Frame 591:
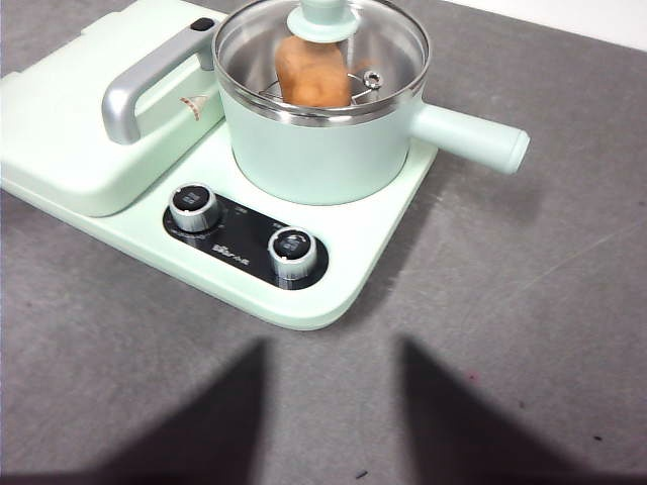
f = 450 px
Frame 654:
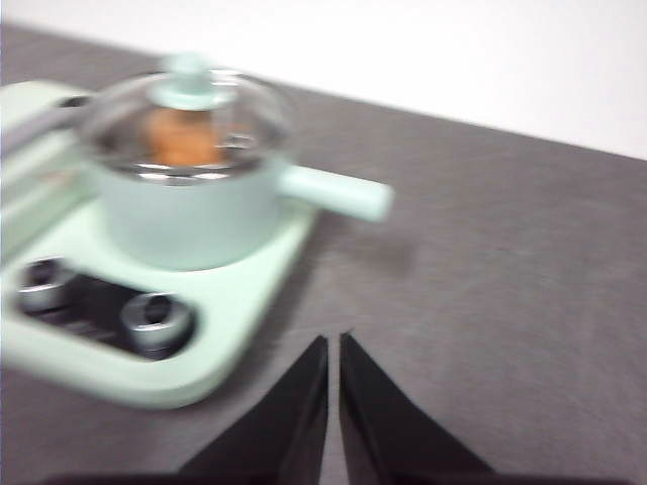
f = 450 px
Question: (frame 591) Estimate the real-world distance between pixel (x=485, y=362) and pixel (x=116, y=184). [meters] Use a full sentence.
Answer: From pixel (x=485, y=362) to pixel (x=116, y=184) it is 0.311m.

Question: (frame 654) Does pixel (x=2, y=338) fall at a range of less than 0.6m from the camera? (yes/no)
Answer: Yes

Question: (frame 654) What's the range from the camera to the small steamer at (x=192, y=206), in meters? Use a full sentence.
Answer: From the lens, the small steamer at (x=192, y=206) is about 0.314m away.

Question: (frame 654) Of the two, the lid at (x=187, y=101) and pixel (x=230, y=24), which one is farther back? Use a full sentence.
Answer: Between the lid at (x=187, y=101) and pixel (x=230, y=24), the more distant from the lens is pixel (x=230, y=24).

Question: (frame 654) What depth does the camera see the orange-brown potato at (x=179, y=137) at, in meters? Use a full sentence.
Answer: The scene depth at the orange-brown potato at (x=179, y=137) is 0.339m.

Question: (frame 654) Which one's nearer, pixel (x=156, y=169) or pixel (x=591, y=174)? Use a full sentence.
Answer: Looking at pixel (x=156, y=169) and pixel (x=591, y=174), the camera sits closer to pixel (x=156, y=169).

